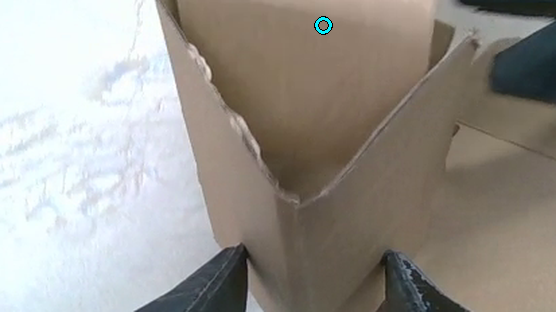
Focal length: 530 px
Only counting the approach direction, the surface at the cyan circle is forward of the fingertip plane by 20 millimetres.
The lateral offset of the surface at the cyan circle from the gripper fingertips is 4 millimetres to the right.
